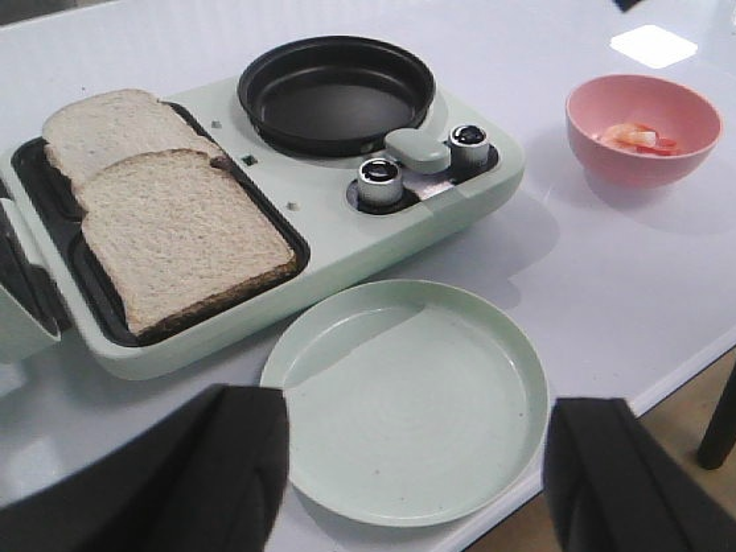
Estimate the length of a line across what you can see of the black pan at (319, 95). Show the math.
Real size ≈ 16.3 cm
Opposite edges: (238, 96), (432, 96)
Size in pixels = 432 - 238 = 194 px
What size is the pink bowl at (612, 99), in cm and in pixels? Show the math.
Real size ≈ 12.9 cm
Opposite edges: (568, 130), (720, 130)
Size in pixels = 720 - 568 = 152 px
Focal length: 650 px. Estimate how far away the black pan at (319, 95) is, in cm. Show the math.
Depth = focal length × real size / size in pixels = 650 × 16.3 / 194 = 54.6 cm
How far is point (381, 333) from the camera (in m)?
0.46
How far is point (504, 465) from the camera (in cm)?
39.3
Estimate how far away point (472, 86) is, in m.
0.71
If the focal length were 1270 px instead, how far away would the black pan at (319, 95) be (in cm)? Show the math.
Depth = focal length × real size / size in pixels = 1270 × 16.3 / 194 = 106.7 cm
